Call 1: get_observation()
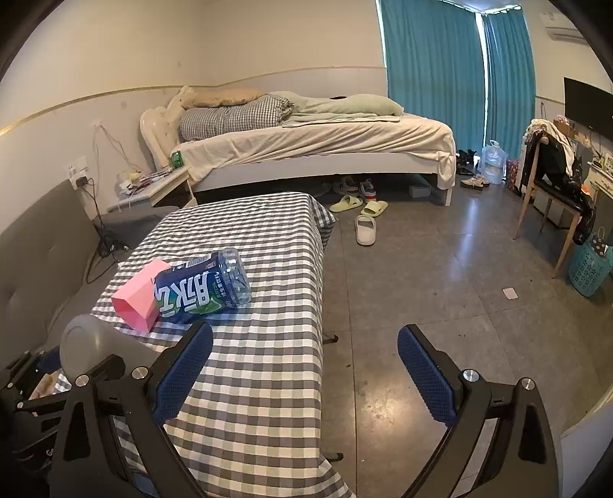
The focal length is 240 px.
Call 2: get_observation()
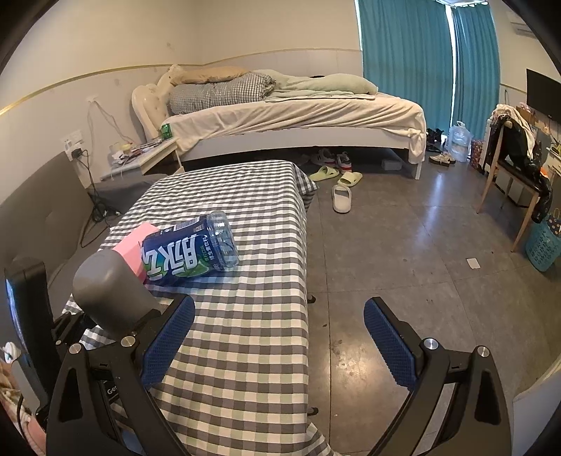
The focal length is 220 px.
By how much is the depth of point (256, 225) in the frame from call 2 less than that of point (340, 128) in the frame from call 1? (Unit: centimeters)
93.5
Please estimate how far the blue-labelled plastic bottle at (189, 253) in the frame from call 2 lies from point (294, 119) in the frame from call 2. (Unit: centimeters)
130.9
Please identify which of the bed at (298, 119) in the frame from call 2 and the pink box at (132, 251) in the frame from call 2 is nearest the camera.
pink box
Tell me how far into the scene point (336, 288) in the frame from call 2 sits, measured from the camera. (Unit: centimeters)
81.0
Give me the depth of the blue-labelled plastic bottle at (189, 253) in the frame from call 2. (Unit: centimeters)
21.9
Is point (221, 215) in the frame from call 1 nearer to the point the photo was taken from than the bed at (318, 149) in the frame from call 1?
Yes
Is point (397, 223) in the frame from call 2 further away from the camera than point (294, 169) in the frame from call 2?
Yes
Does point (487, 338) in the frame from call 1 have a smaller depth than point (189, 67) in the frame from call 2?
Yes
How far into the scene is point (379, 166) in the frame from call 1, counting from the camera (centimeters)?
136.2
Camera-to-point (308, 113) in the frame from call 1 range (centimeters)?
167.2
